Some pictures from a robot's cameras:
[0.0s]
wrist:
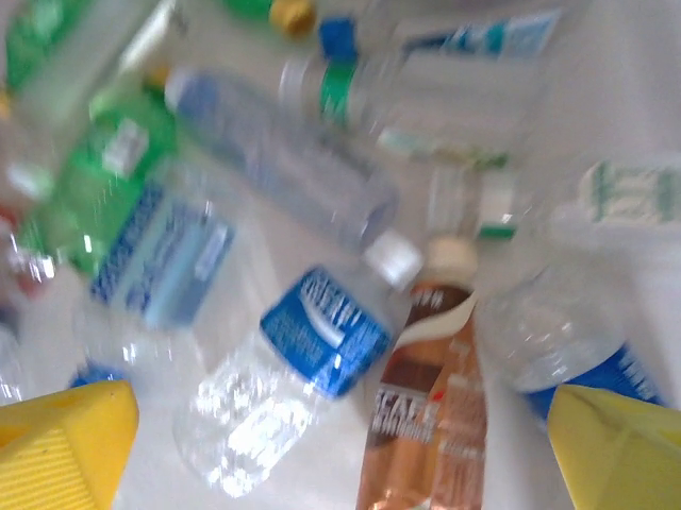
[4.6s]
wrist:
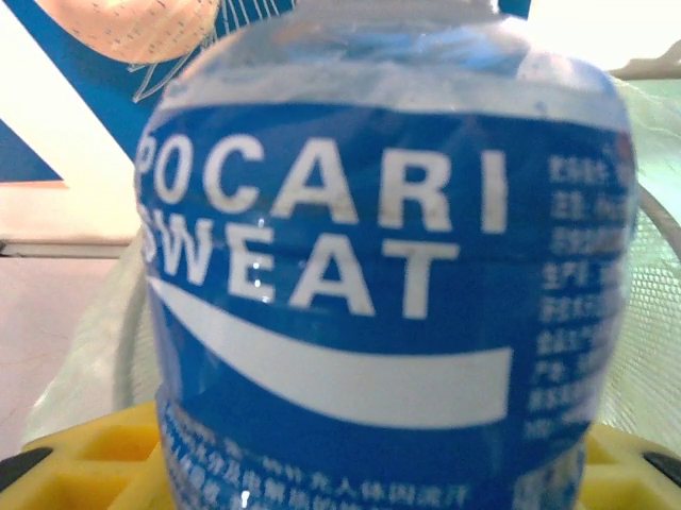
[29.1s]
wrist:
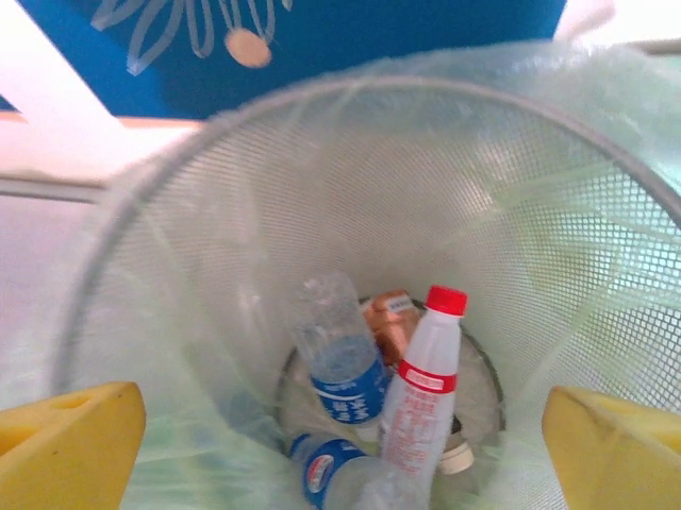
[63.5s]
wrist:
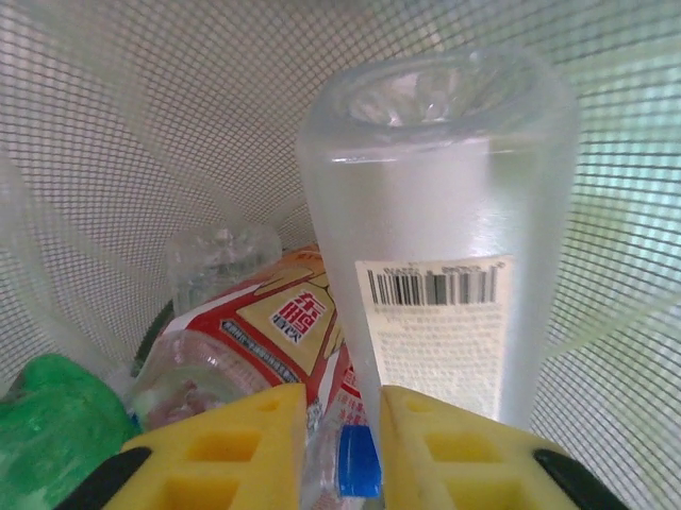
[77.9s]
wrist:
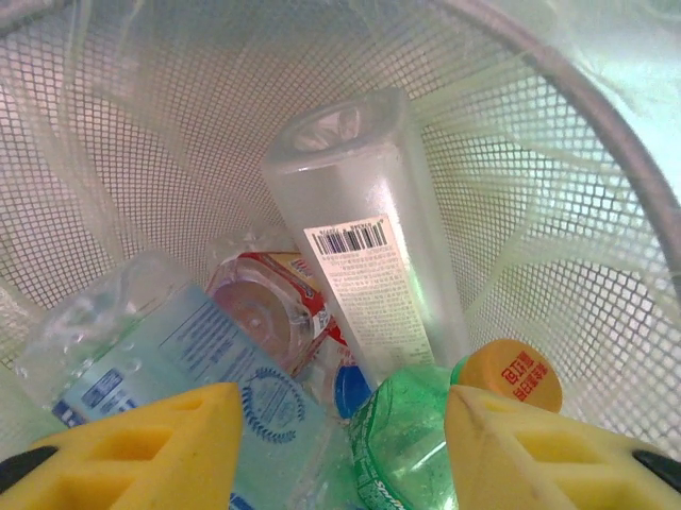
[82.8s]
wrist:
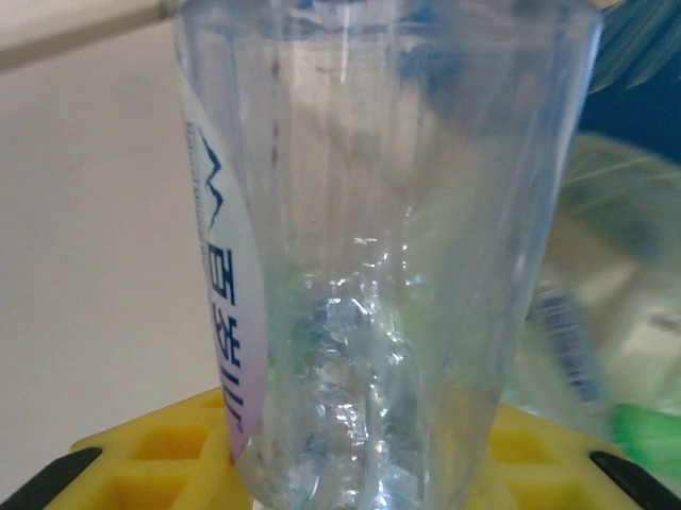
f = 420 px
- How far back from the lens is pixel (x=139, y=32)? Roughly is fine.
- about 26 inches
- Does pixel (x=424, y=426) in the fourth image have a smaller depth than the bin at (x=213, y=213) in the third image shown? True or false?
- true
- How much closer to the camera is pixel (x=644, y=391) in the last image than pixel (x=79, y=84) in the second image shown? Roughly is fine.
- 3 inches
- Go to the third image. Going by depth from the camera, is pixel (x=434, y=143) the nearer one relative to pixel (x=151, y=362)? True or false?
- false
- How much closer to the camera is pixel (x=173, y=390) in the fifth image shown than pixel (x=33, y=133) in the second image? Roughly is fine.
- 13 inches
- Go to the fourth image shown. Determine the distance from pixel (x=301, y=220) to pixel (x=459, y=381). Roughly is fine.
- about 6 inches
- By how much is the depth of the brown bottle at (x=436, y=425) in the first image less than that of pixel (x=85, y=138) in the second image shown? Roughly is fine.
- 11 inches
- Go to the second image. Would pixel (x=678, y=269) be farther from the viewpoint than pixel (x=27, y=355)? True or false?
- false
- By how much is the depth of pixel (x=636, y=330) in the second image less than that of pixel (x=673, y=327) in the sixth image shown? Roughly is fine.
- 4 inches
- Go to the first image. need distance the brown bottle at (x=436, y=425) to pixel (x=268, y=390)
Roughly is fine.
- about 3 inches
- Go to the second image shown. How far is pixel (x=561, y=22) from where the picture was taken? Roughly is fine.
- about 12 inches
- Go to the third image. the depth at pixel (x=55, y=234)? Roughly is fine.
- about 22 inches
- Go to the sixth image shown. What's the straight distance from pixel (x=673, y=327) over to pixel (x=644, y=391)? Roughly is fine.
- about 2 inches
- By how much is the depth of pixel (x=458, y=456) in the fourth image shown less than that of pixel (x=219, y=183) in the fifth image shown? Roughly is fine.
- 7 inches
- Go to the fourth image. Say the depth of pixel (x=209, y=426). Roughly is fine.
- about 3 inches
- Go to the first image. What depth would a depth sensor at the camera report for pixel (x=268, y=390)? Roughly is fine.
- about 9 inches
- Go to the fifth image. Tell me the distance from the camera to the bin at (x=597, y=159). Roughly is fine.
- about 5 inches
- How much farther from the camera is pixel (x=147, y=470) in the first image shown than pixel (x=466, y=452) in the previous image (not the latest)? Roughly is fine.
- 7 inches
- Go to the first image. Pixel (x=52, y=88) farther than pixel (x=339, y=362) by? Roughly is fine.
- about 3 inches
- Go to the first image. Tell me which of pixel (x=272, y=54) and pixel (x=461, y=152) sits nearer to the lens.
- pixel (x=461, y=152)
